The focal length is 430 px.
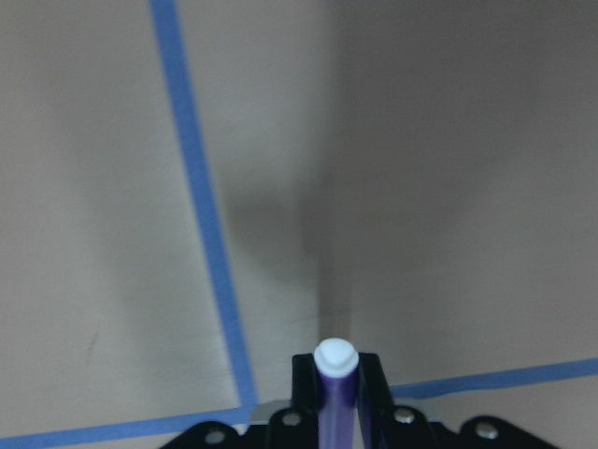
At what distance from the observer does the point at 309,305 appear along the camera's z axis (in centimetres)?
20.5

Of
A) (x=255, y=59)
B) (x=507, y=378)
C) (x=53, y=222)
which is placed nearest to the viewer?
(x=255, y=59)

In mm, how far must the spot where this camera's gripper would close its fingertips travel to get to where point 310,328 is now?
49

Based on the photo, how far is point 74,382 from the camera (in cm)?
21.8

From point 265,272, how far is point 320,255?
0.027m

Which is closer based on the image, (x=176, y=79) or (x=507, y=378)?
(x=176, y=79)

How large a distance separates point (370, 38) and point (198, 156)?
8.5cm

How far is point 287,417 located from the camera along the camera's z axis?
4.54 inches

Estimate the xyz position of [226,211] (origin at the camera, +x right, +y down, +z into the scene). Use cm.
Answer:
(-3.3, -0.6, 19.2)

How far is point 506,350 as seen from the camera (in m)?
0.211

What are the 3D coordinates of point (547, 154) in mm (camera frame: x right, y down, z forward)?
(104, -30, 183)

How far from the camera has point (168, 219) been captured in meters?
0.193

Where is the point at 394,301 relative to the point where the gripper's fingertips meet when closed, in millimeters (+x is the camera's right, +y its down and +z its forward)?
(31, -22, 44)

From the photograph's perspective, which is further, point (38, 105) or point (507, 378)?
point (507, 378)

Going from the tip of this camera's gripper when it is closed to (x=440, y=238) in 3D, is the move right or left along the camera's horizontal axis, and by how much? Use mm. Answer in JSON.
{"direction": "right", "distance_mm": 50}

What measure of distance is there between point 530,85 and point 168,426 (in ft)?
0.763

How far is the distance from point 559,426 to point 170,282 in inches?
8.30

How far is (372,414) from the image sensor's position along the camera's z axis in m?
0.115

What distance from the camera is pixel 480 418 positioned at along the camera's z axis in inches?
4.35

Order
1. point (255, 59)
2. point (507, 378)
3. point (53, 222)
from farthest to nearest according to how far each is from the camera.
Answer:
point (507, 378)
point (53, 222)
point (255, 59)

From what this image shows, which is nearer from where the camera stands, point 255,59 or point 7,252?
point 255,59

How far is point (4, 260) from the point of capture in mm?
200

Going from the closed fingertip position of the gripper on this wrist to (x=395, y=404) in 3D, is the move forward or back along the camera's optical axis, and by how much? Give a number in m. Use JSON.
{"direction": "back", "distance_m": 0.043}

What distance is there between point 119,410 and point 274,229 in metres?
0.127

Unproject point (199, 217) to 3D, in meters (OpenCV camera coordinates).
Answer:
(-0.045, -0.004, 0.193)

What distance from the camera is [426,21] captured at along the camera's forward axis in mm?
167

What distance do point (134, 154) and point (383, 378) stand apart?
0.440 ft
